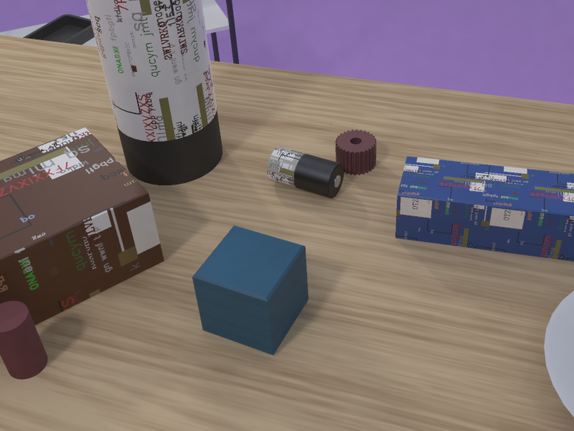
The distance separating the gear at pixel (356, 151) and the cylinder at pixel (20, 342) is roughly 26.4 centimeters.
The cylinder at pixel (20, 342) has a depth from the camera of 40.8 centimeters.
The photo places the gear at pixel (356, 151) at a depth of 54.1 centimeters.
Between the battery at pixel (306, 172) and the block at pixel (252, 289), the distance is 14.3 centimeters.
